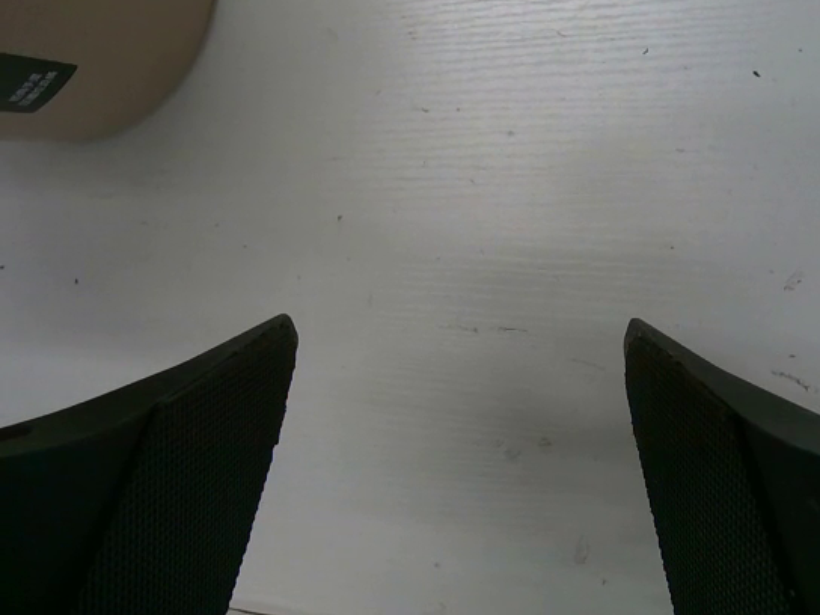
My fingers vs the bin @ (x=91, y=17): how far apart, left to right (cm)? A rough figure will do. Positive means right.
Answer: -12
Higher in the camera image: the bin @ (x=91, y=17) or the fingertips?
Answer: the bin @ (x=91, y=17)
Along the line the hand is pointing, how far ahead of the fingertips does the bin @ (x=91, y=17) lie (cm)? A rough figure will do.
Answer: 10
